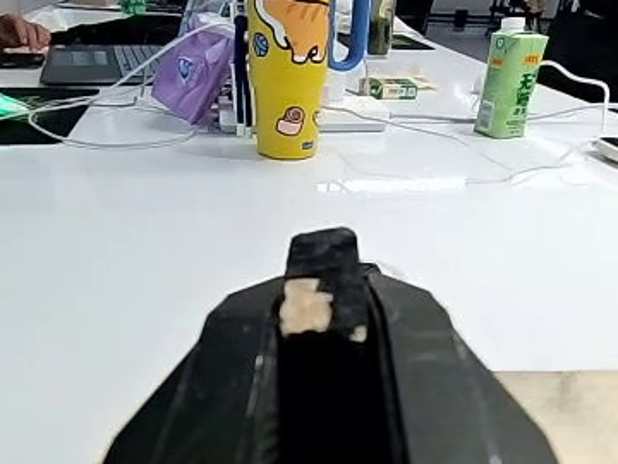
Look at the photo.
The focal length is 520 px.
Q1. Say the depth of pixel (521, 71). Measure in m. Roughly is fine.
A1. 0.64 meters

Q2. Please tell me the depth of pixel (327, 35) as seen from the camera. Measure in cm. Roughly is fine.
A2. 53 centimeters

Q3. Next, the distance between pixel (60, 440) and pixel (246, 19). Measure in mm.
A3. 453 millimeters

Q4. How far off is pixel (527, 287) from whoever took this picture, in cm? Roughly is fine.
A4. 34 centimeters

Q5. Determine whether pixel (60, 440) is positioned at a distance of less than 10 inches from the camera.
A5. yes

